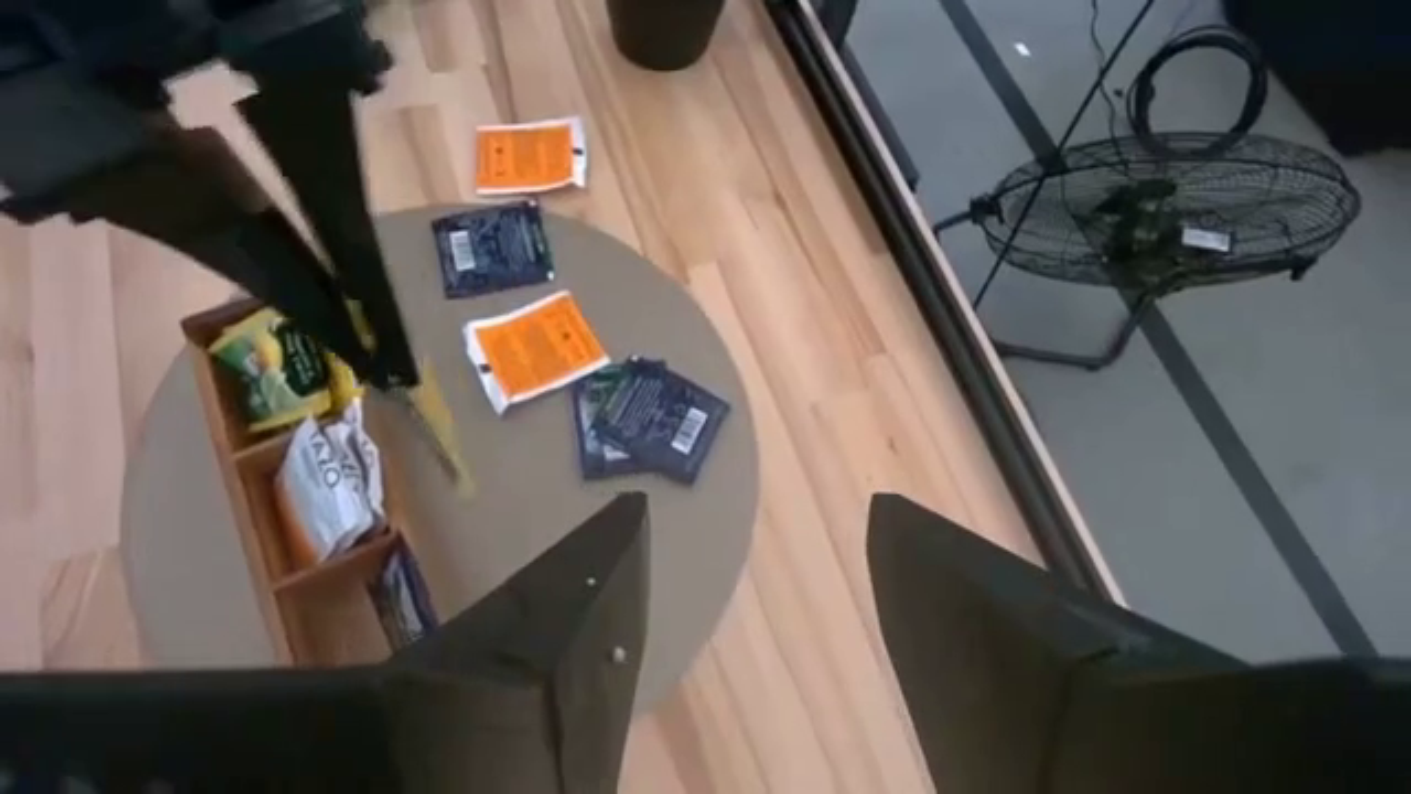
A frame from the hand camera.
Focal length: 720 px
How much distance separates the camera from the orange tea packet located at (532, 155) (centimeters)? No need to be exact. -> Close to 53 centimeters.
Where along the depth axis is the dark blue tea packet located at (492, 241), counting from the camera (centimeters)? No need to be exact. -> Roughly 50 centimeters.
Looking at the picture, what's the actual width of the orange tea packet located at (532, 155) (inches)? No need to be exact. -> I'd say 3 inches.
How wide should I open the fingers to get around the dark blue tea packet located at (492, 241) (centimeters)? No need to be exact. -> My estimate is 7 centimeters.
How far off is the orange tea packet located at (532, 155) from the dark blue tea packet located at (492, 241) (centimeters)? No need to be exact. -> roughly 8 centimeters
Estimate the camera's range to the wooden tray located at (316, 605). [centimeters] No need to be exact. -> I'd estimate 39 centimeters.
